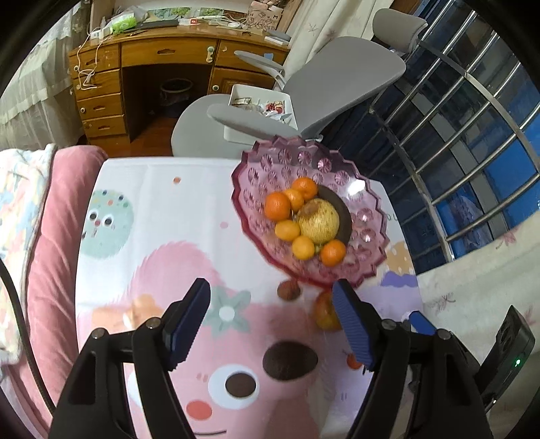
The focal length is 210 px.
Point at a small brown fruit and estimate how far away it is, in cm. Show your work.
Position in the image: (289, 289)
Edge pixels: (277, 294), (300, 287)
Span in pixels = sqrt((300 - 277)^2 + (294 - 287)^2) = 24 px
Actual span: about 3.3 cm
Distance = focal length * actual span / span in pixels = 210 * 3.3 / 24 = 28.9 cm
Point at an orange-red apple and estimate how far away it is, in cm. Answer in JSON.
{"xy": [322, 311], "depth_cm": 25.4}
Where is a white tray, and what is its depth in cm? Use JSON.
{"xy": [260, 101], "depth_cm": 77.1}
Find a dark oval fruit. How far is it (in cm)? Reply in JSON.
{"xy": [290, 360], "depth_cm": 20.3}
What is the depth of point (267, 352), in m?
0.214
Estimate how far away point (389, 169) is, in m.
0.614
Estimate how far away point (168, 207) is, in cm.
29.0
